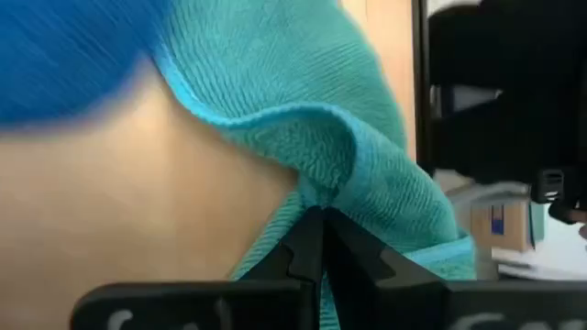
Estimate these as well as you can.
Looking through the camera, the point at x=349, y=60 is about 0.108 metres away.
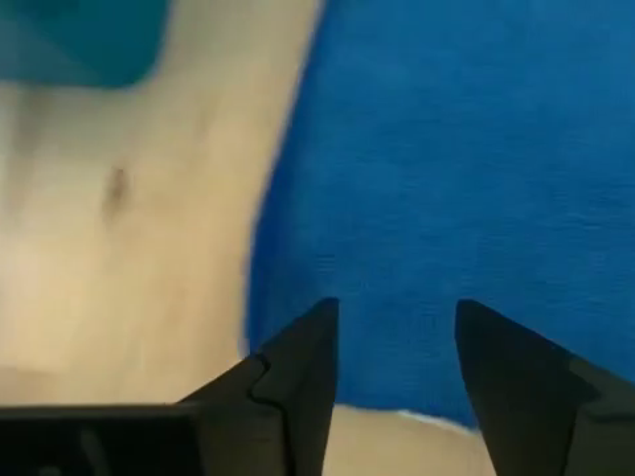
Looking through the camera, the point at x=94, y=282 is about 0.159 metres away.
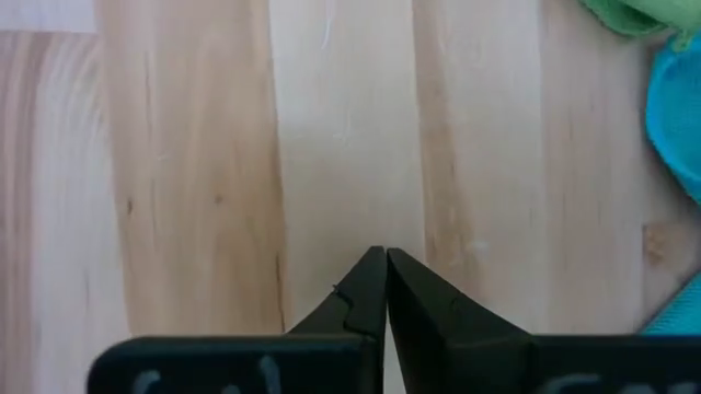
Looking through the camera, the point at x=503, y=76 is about 0.116 metres away.
